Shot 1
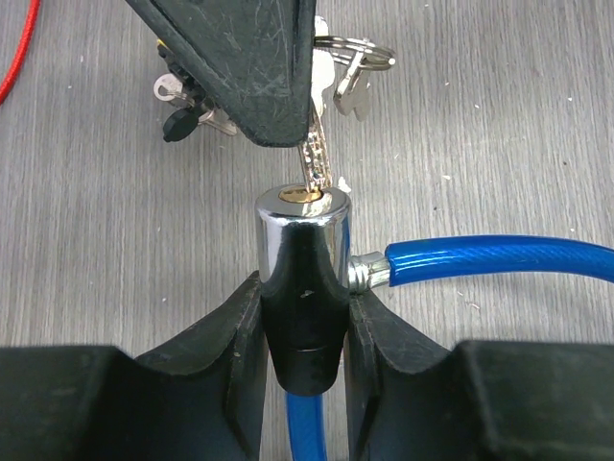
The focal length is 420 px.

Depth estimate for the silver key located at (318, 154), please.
10.1 centimeters

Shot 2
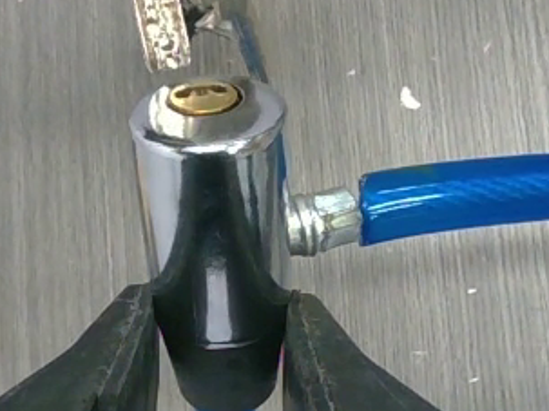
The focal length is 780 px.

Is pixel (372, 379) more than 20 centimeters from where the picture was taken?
no

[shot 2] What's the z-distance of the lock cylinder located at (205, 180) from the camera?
11.5 centimeters

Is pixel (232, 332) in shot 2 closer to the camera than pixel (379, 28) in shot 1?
yes

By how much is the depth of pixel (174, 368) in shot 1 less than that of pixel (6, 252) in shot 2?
30.7 centimeters

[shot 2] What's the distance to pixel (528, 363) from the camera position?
30.9 centimeters

